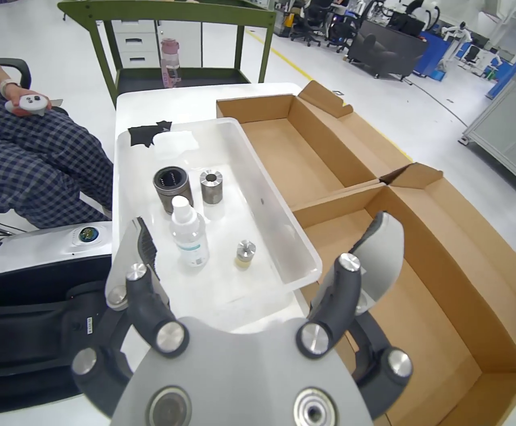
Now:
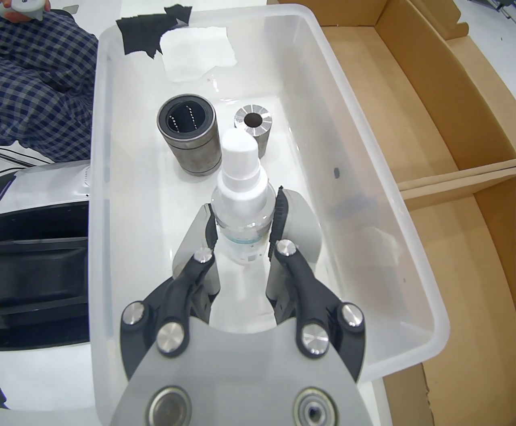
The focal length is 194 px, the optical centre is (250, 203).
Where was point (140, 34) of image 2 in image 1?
[141, 135]
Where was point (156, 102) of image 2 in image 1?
[150, 172]
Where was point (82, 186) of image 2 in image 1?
[69, 247]
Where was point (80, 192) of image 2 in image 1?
[68, 251]
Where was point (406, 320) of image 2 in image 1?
[305, 269]
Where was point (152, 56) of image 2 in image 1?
[148, 146]
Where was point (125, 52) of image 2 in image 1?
[131, 145]
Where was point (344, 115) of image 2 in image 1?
[258, 169]
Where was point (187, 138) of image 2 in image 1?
[172, 189]
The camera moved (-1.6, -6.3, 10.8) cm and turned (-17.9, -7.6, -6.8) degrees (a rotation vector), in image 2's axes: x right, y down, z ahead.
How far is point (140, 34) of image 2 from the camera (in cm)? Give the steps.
Same point in image 1: (141, 135)
Lens distortion: too large to triangulate
Depth by eye ≈ 16.7 cm
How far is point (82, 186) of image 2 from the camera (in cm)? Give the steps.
Same point in image 1: (69, 247)
Lens distortion: too large to triangulate
Depth by eye ≈ 44.5 cm
